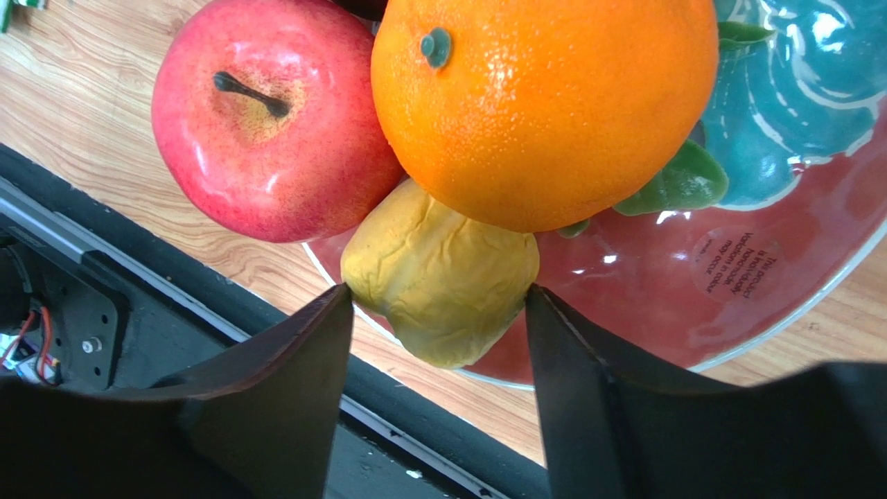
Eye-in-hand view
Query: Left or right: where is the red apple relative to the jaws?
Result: left
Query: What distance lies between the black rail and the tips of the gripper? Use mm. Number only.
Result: 240
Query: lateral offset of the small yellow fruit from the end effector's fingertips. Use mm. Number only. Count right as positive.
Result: +2
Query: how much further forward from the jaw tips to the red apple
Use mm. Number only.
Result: 21
